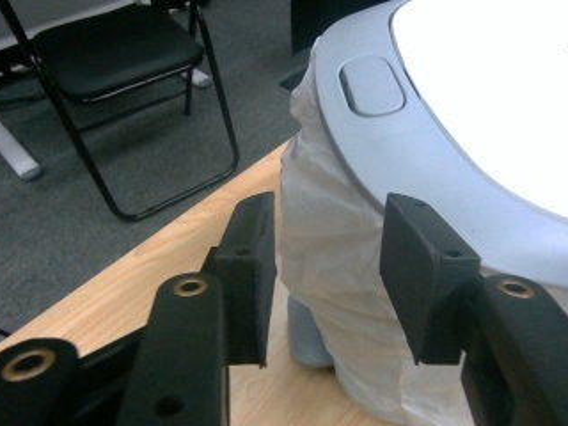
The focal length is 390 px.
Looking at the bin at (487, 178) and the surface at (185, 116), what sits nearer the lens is the bin at (487, 178).
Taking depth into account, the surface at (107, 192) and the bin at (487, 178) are 1097 mm apart.
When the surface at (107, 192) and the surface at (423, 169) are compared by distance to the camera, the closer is the surface at (423, 169).
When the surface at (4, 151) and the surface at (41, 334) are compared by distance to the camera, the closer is the surface at (41, 334).
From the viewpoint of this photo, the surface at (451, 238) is 80 mm away.
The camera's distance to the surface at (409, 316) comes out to 87 mm.
